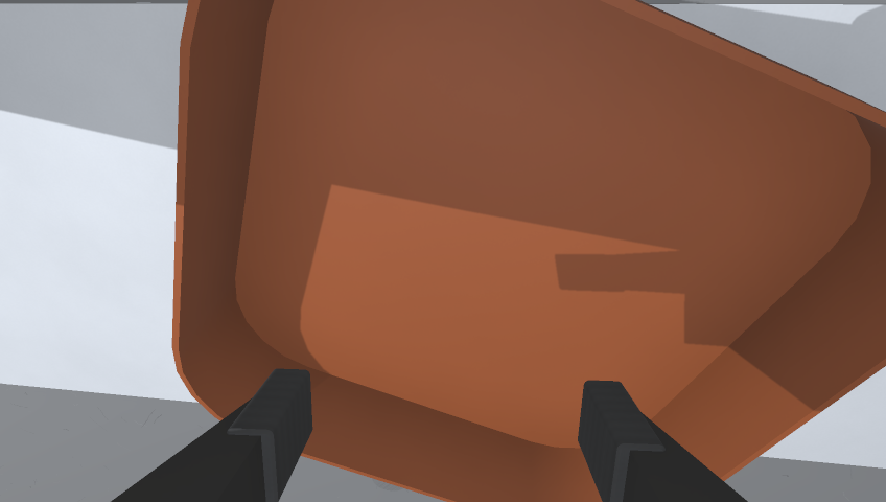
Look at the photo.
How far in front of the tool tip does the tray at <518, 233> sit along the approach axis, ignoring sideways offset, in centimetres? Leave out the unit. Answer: 8.9
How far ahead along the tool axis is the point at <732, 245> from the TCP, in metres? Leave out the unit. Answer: 0.082
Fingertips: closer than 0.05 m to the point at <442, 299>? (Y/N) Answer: N
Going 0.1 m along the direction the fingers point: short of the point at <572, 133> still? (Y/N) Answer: N
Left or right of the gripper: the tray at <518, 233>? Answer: right
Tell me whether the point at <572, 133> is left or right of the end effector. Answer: right
